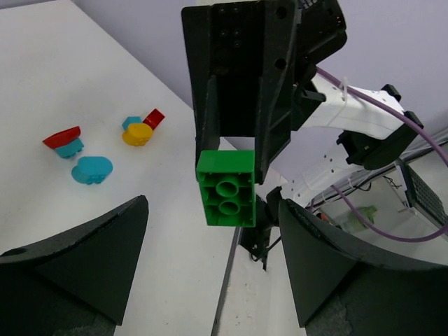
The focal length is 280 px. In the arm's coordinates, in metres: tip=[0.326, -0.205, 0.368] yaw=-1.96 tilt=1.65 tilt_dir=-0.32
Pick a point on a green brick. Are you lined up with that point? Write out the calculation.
Green brick: pixel (225, 189)
Spot straight below the gripper: (41, 335)
Gap right in the image ≈ 0.007 m
Gap up in the image ≈ 0.012 m
Image right, in the arm's axes = (cos(yaw), sin(yaw)) = (cos(-1.96), sin(-1.96)) = (-0.379, -0.925)
Image up, in the arm's axes = (-sin(yaw), cos(yaw)) = (0.925, -0.379)
Move = gap right × image right + gap up × image up = 0.007 × (-0.379, -0.925) + 0.012 × (0.925, -0.379) = (0.008, -0.011) m
Goal = tip + move = (0.326, -0.205) + (0.008, -0.011) = (0.334, -0.216) m
Distance to move = √(0.008² + (-0.011)²) = 0.014 m
Lined up (within 0.02 m)? 0.014 < 0.02, so yes
